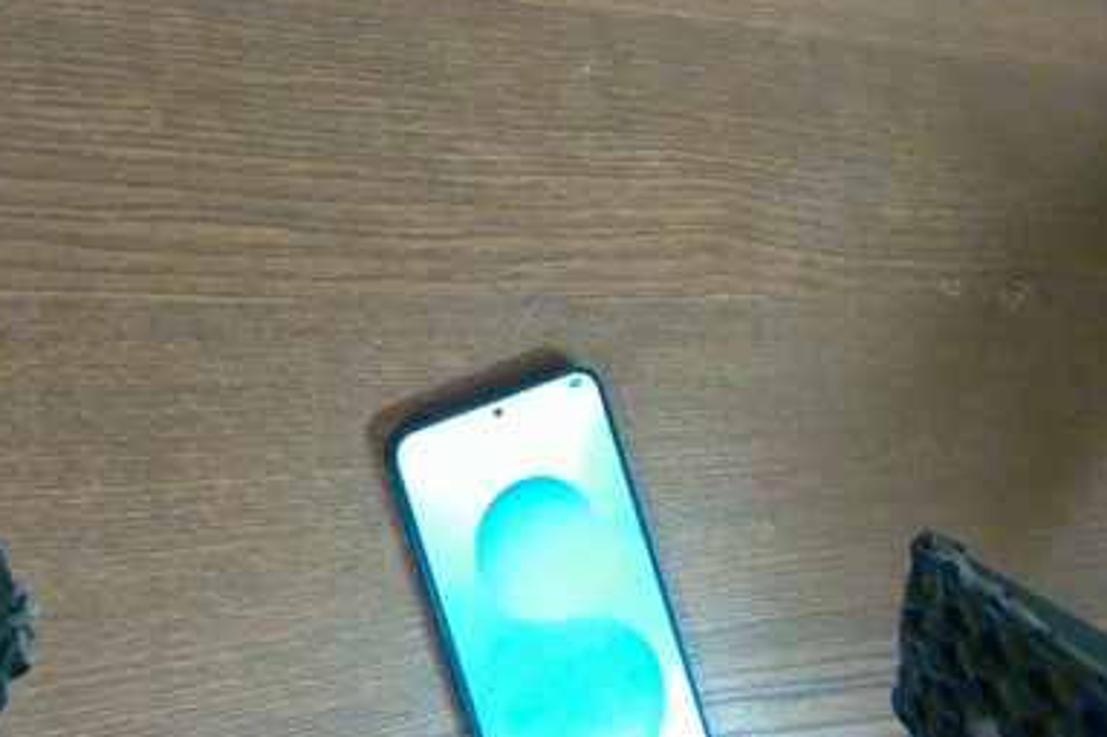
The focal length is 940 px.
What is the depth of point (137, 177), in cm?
27.8
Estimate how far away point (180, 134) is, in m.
0.284
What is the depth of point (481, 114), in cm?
32.1
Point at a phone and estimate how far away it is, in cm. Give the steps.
Location: (527, 533)
Opposite edges: (444, 636), (657, 570)
Size in pixels = √((657 − 444)² + (636 − 570)²) = 223 px
True size ≈ 7.4 cm
Distance from the camera = focal length × true size / size in pixels = 940 × 7.4 / 223 = 31.2 cm
